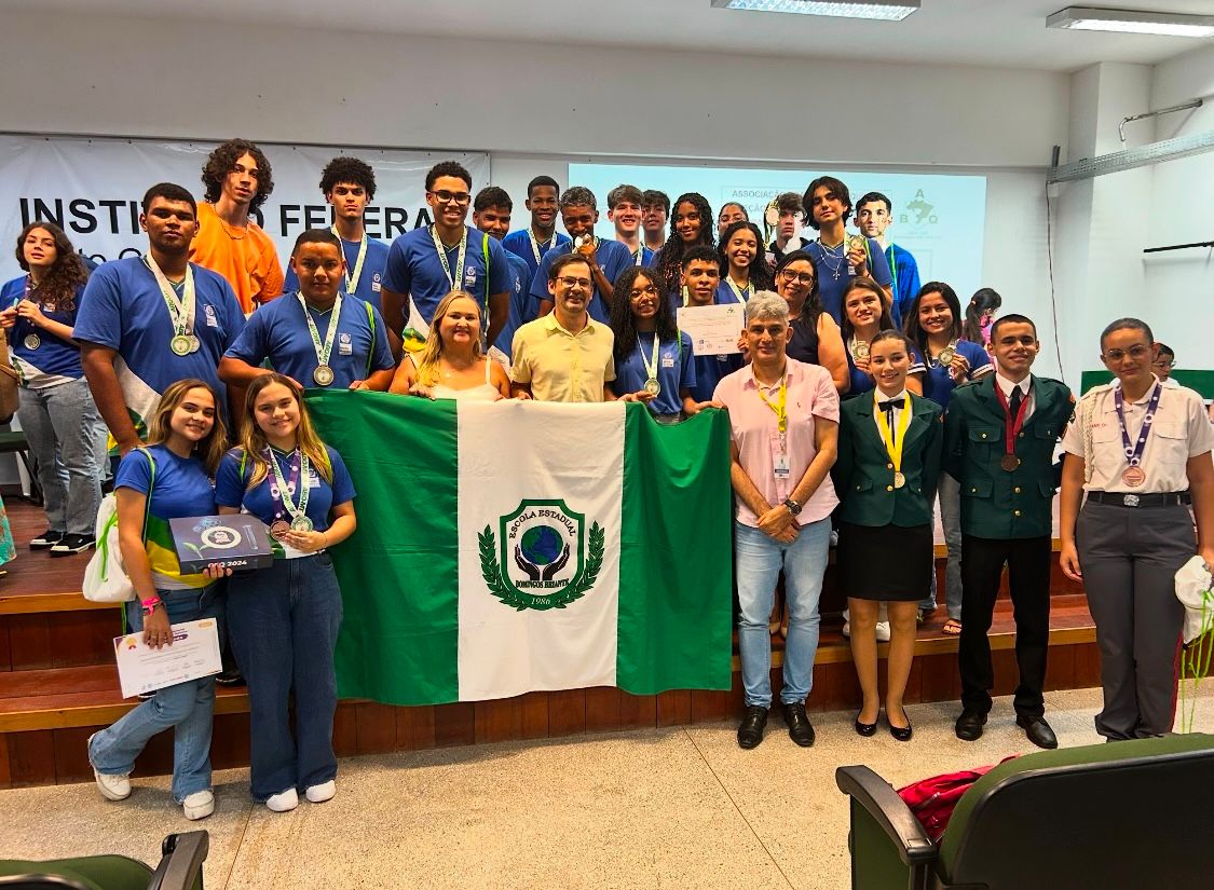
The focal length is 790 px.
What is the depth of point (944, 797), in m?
1.565
